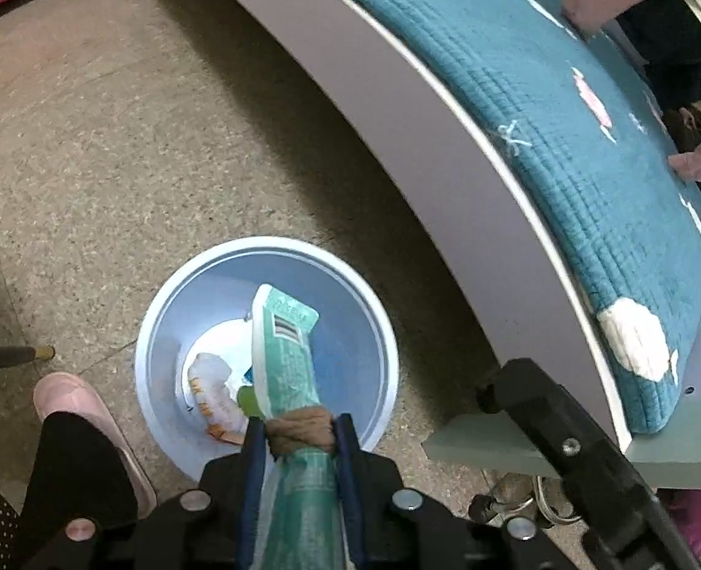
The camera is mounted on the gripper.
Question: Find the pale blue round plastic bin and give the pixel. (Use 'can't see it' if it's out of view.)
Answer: (159,346)

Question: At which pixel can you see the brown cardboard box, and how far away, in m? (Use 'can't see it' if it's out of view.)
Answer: can't see it

